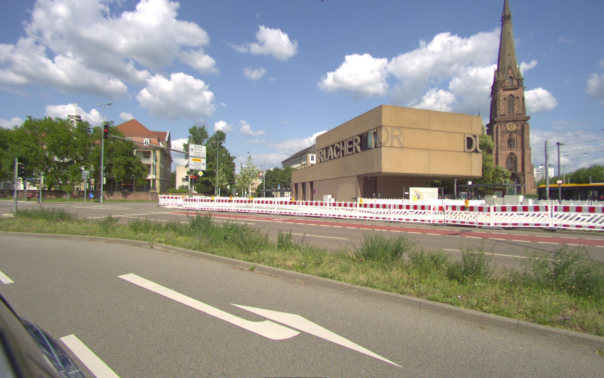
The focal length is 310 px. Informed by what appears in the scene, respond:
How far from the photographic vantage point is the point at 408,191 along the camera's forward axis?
2665 cm

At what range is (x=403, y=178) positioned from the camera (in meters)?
26.5

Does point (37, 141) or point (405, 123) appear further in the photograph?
point (37, 141)

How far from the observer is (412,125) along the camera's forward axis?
74.6 ft

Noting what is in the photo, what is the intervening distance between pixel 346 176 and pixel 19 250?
22286 millimetres

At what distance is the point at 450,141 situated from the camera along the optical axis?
23.8 meters

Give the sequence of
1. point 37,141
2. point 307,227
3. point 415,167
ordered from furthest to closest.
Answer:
point 37,141 → point 415,167 → point 307,227

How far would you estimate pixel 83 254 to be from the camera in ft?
24.2

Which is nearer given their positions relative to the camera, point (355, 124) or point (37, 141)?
point (355, 124)

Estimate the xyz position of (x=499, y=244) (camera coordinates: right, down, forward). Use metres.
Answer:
(6.15, 1.66, 9.53)

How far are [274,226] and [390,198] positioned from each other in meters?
14.5

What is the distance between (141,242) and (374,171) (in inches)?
692

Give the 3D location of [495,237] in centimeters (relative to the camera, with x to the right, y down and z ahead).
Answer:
(706, 170, 1118)

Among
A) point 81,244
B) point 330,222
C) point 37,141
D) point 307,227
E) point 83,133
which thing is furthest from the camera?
point 83,133

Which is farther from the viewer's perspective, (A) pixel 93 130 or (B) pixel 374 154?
(A) pixel 93 130

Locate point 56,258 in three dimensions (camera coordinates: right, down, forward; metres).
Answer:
(-5.30, 1.50, 6.91)

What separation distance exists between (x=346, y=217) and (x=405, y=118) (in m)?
8.63

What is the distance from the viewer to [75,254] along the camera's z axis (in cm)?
740

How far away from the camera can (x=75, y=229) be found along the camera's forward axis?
11.7 meters

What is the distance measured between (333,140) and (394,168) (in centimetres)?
879

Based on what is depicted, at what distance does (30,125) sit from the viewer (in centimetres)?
6964

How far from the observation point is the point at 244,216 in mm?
20922

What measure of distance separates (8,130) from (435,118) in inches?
3577
